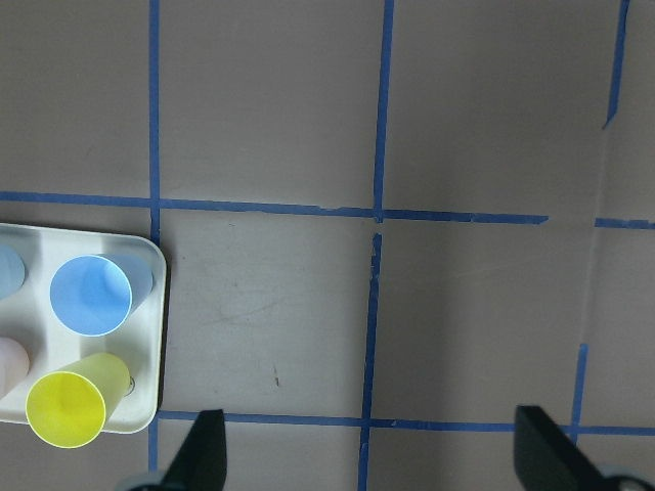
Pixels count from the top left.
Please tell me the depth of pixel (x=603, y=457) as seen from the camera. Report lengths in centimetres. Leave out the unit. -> 55.5
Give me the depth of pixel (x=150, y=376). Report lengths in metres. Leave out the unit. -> 0.534
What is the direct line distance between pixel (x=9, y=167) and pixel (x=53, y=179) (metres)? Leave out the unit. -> 0.048
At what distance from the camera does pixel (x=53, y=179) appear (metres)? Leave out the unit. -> 0.510
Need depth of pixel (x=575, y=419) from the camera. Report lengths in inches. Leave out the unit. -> 21.6
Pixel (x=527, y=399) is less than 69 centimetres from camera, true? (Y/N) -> Y.
